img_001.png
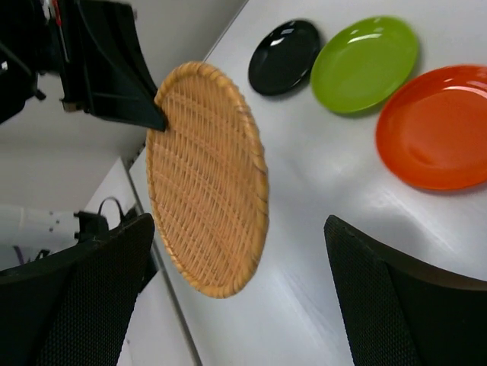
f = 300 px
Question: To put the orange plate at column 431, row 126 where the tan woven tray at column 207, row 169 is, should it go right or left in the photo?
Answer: left

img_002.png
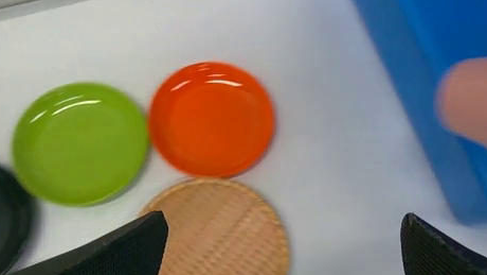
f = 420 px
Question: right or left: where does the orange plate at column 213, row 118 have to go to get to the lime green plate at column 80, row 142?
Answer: left

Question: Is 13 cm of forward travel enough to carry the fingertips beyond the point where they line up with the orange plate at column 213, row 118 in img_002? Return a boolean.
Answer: False

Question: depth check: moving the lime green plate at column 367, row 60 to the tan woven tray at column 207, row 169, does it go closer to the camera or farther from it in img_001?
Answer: closer

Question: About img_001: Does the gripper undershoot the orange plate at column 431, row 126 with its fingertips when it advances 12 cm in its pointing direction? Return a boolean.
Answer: True

